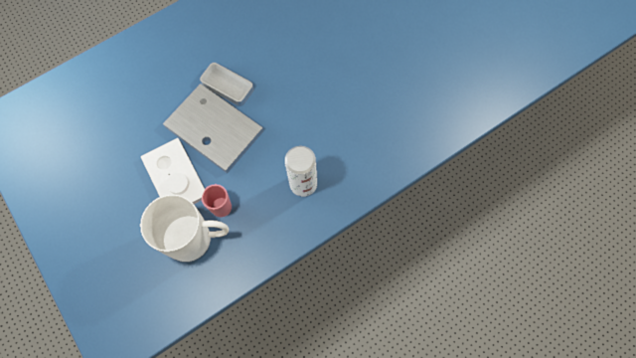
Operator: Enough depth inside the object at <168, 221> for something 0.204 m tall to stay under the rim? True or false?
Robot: false
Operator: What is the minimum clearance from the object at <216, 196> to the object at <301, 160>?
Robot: 0.115 m
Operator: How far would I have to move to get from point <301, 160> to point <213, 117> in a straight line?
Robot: 0.259 m
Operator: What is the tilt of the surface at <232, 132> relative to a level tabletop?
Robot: 0°
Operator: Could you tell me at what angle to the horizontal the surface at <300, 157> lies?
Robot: 0°
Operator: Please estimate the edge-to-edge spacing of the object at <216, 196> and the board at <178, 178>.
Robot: 0.014 m
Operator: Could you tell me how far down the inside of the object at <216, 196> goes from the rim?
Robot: 0.064 m
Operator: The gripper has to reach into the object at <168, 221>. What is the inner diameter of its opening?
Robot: 0.096 m
